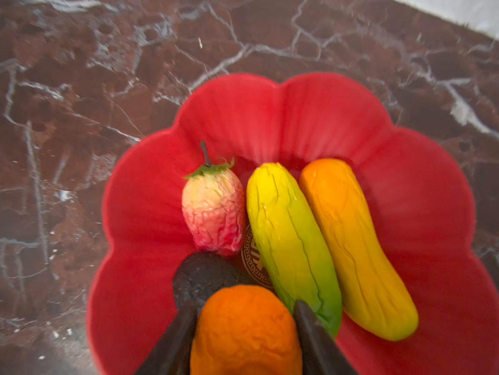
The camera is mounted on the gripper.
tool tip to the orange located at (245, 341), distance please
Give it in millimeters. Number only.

22

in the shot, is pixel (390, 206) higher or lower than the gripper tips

higher

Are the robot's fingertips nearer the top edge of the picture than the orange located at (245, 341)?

yes

